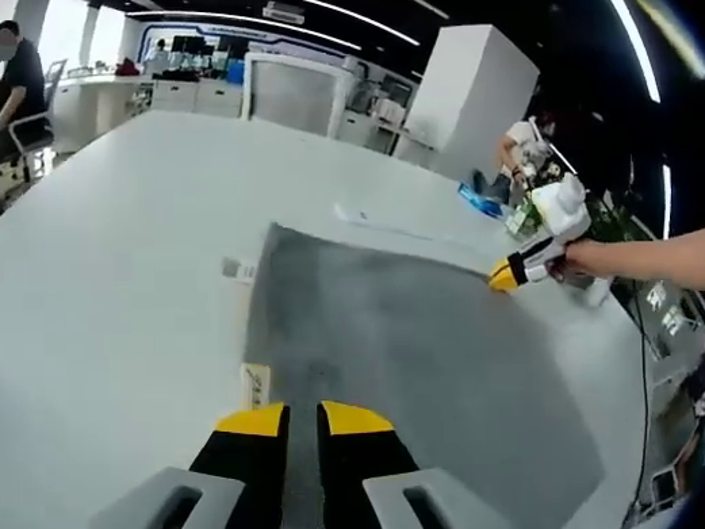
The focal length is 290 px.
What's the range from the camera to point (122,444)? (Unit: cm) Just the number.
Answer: 8.7
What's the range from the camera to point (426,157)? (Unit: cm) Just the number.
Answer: 331.4
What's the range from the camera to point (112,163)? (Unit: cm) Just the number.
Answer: 30.1
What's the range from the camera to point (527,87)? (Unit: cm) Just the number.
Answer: 276.3
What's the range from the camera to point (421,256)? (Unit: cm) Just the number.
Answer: 38.2
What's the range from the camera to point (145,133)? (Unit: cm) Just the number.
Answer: 44.5
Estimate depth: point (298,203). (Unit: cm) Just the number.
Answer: 38.0
